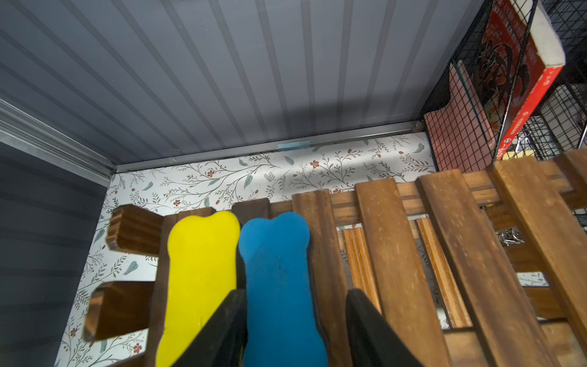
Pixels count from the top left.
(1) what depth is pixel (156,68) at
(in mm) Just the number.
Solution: 322
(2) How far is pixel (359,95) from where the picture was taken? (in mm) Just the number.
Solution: 394
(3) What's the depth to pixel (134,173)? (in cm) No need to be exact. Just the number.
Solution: 50
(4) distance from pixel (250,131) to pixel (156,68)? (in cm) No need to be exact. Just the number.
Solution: 20
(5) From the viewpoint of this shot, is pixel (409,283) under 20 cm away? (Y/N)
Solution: Y
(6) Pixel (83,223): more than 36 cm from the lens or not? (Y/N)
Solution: Y
